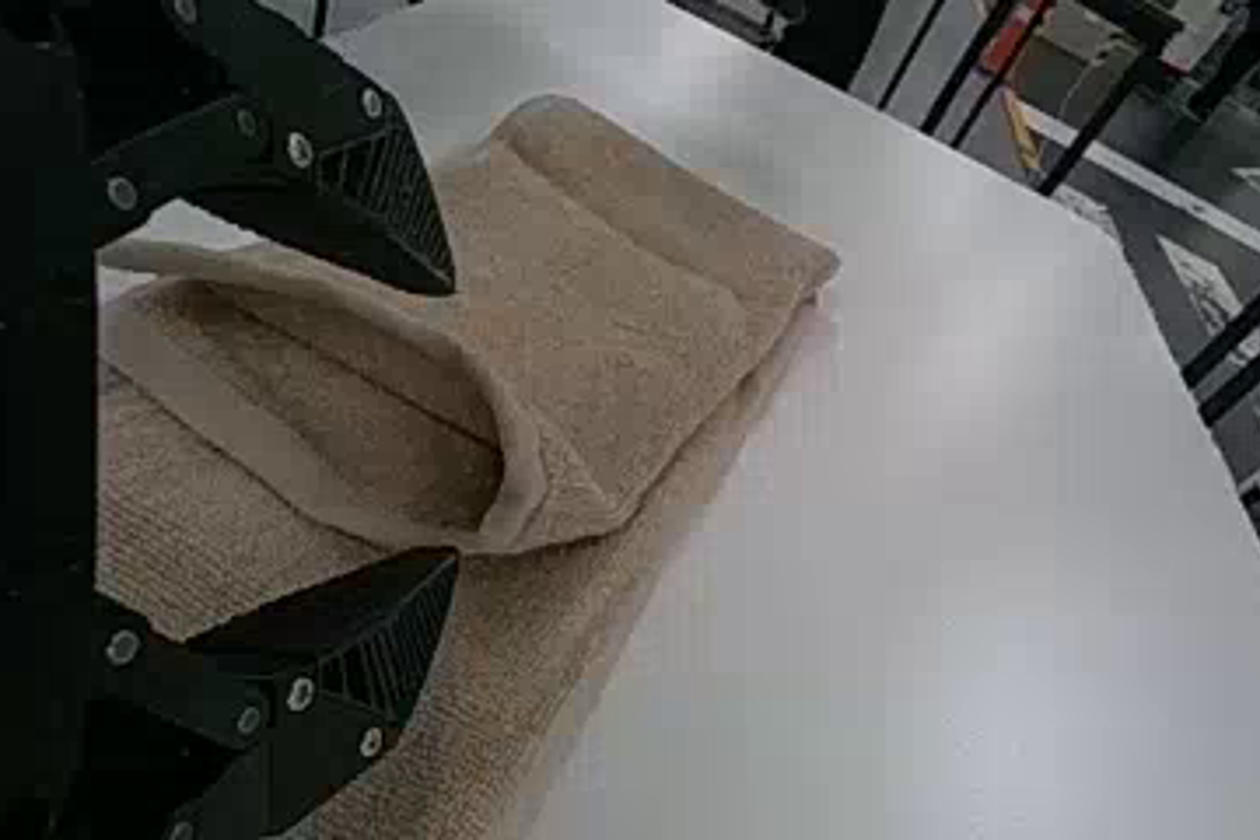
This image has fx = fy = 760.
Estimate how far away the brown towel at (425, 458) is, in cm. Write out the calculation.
Physical size ≈ 18.8 cm
Opposite edges: (132, 292), (649, 586)
Size in the image = √((649 - 132)² + (586 - 292)²) = 595 px
Distance from the camera = focal length · physical size / size in the image = 760 · 18.8 / 595 = 24.0 cm
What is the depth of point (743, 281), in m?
0.358
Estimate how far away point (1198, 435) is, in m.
0.493
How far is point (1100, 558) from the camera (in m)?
0.357
